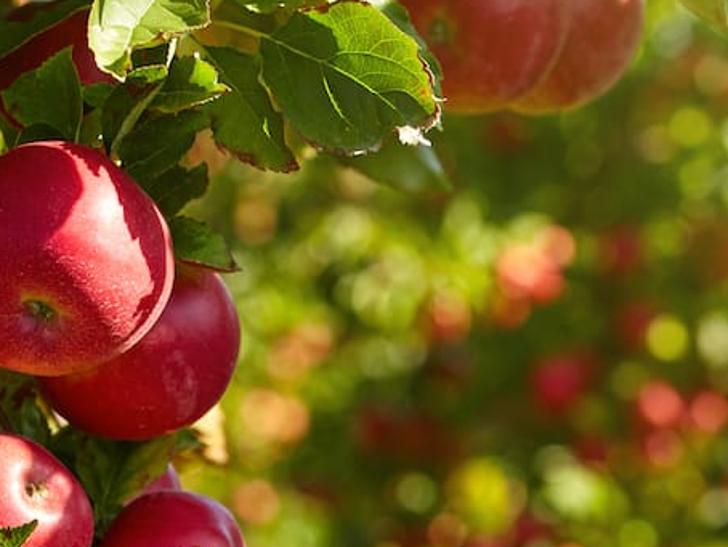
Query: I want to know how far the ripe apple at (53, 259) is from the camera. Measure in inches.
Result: Approximately 33.2 in.
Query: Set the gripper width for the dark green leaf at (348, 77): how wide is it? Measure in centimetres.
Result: Roughly 5.2 cm.
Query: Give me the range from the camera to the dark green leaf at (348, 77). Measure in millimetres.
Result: Looks like 903 mm.
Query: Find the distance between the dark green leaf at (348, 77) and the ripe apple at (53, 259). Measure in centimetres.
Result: Just about 13.0 cm.
